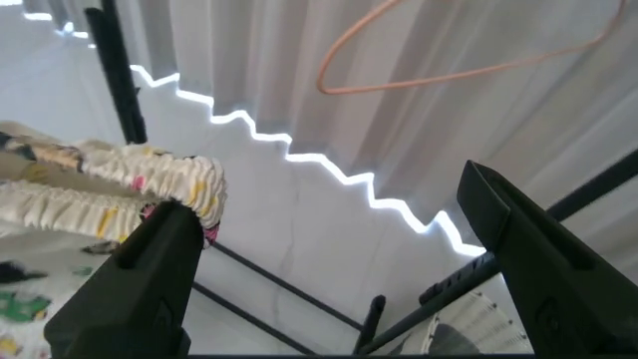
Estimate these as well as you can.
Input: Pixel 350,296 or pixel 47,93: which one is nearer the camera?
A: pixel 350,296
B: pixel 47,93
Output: A: pixel 350,296
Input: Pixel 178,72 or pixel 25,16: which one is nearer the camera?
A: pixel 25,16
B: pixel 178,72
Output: B: pixel 178,72
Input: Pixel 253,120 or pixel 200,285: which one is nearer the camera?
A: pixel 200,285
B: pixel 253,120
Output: A: pixel 200,285
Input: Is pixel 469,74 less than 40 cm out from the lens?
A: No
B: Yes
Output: A: No
